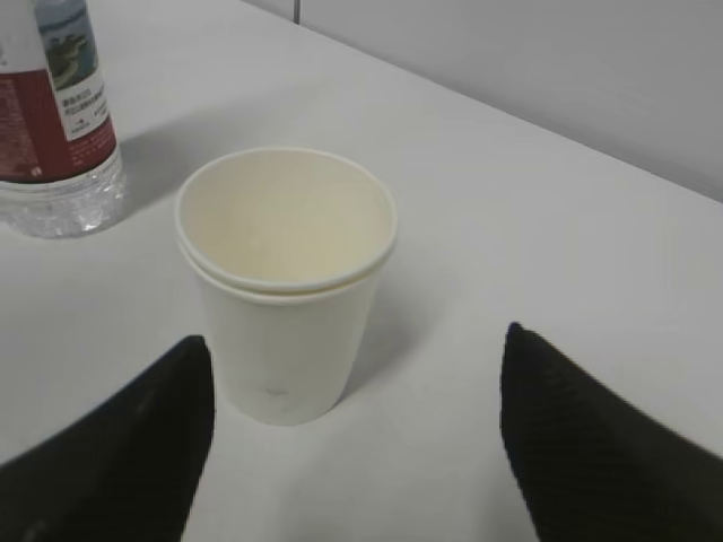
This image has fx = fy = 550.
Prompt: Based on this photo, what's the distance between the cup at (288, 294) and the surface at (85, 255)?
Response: around 16 cm

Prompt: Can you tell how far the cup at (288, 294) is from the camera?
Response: around 16 cm

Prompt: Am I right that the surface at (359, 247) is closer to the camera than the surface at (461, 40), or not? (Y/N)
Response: Y

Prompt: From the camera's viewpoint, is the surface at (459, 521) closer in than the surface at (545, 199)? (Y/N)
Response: Y

